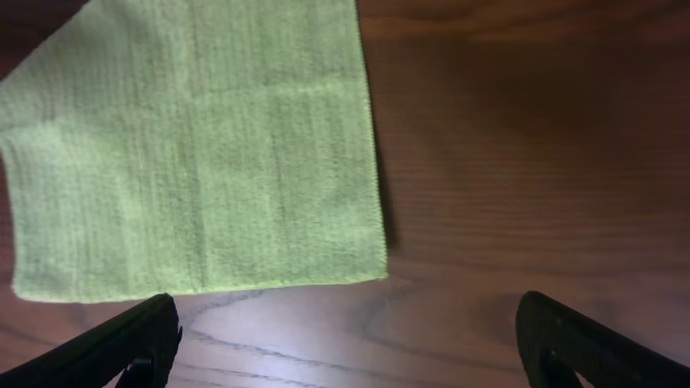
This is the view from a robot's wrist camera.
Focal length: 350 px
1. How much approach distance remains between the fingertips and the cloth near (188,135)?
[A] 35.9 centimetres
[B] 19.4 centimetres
B
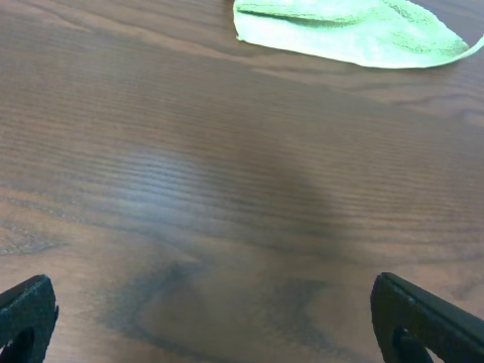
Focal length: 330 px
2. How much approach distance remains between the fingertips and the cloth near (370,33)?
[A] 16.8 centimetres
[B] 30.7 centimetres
B
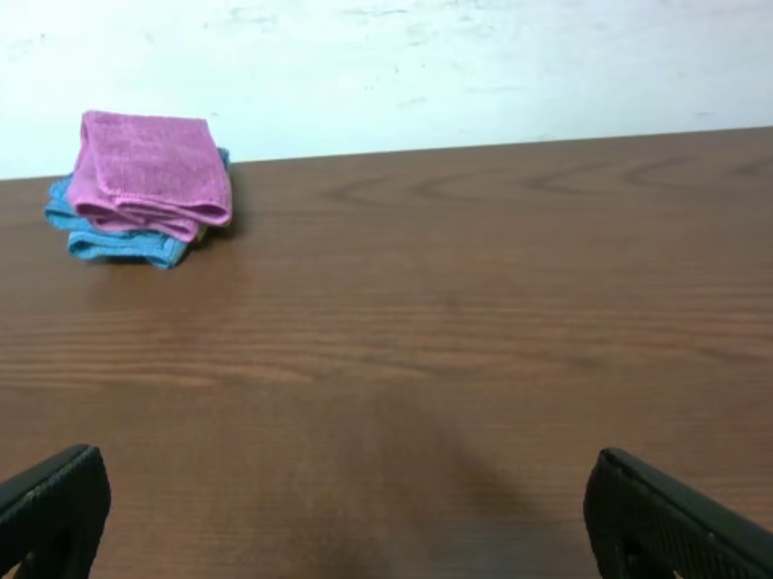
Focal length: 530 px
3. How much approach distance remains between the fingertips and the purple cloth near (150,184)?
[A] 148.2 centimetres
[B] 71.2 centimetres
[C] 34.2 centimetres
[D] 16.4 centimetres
C
